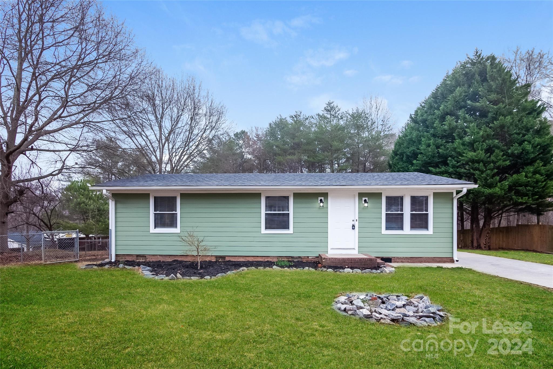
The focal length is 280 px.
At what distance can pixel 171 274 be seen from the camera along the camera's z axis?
634 cm

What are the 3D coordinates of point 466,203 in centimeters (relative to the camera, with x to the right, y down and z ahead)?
(934, 93, 1363)

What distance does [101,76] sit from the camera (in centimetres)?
991

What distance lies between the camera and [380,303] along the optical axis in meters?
4.32

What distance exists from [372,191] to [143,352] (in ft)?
23.0

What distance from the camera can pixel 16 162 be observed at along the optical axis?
33.0ft

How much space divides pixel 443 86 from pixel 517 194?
7070 mm

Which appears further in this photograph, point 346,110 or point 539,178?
point 346,110

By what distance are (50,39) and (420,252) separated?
44.2 feet

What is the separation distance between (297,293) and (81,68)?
33.5 ft

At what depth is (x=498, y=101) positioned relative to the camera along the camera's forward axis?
13.5 metres

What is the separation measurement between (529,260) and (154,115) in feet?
62.6

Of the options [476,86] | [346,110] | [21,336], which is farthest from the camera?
[346,110]

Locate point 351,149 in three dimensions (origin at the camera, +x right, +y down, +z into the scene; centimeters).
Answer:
(533, -244, 1959)

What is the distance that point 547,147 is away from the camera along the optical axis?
1228cm

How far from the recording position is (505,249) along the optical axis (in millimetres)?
13547

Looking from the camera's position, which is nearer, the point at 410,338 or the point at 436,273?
the point at 410,338

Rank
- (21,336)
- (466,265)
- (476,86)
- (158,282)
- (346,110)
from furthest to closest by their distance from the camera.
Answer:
(346,110), (476,86), (466,265), (158,282), (21,336)

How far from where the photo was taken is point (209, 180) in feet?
29.6

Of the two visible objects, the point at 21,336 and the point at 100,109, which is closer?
the point at 21,336

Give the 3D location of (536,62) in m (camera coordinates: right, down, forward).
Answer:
(14.59, -6.83, 15.57)

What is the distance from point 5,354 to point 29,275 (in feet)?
14.8

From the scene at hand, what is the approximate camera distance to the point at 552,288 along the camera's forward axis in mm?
5352
